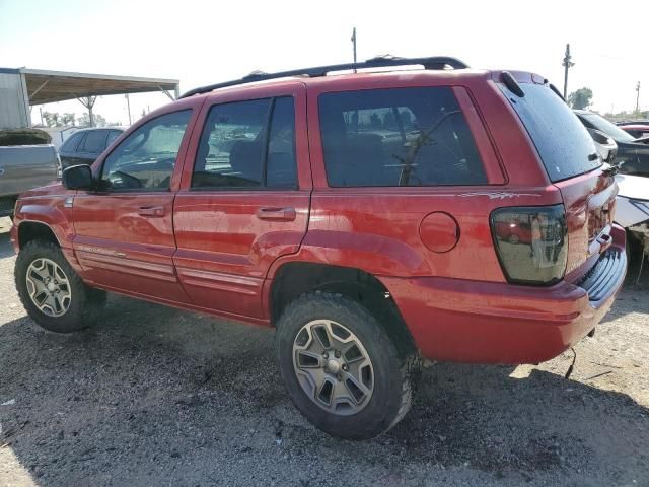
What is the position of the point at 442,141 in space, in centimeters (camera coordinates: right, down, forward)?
(55, -47, 242)

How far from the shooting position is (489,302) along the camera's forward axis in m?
2.28

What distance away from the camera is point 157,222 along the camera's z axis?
11.2ft

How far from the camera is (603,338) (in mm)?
3924

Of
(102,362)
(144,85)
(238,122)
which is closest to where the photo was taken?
(238,122)

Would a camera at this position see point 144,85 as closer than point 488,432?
No

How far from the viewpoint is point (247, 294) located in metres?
3.05

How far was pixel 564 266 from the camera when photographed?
228 centimetres

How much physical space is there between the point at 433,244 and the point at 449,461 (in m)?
1.12

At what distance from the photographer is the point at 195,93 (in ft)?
12.0

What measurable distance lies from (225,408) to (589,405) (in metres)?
2.16

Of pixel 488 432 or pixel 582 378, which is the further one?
pixel 582 378

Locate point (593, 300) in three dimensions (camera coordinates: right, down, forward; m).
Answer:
(1.26, 0.27, 2.45)

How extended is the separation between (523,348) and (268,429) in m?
1.48

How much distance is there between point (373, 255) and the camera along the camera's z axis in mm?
2482

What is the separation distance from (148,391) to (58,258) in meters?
1.54

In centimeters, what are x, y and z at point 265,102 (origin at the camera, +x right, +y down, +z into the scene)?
(-35, -82, 304)

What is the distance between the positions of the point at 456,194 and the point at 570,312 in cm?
70

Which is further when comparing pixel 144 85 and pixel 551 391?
pixel 144 85

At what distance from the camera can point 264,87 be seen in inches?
121

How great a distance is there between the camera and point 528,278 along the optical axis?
2.23m

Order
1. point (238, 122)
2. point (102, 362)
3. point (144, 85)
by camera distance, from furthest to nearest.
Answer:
point (144, 85), point (102, 362), point (238, 122)

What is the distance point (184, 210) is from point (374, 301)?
4.46 feet
